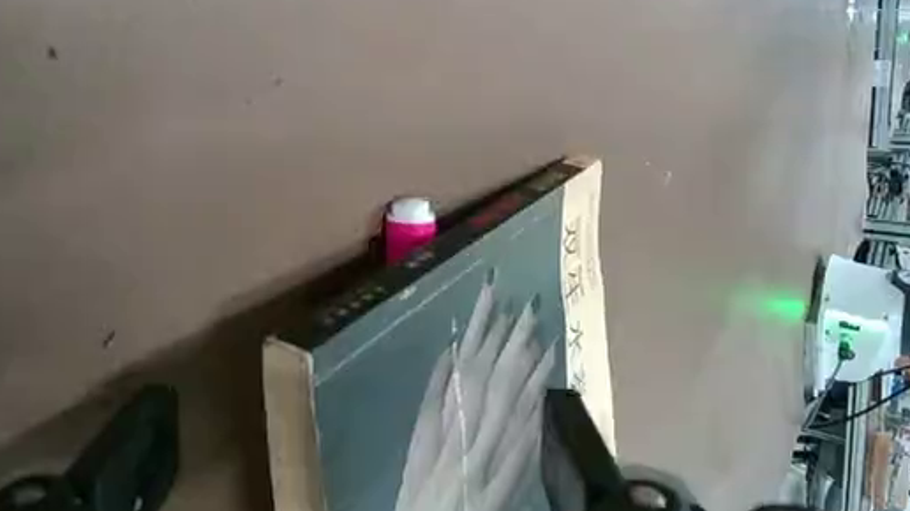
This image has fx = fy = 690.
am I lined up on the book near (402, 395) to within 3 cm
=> Yes
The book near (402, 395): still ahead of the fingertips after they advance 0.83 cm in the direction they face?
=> Yes
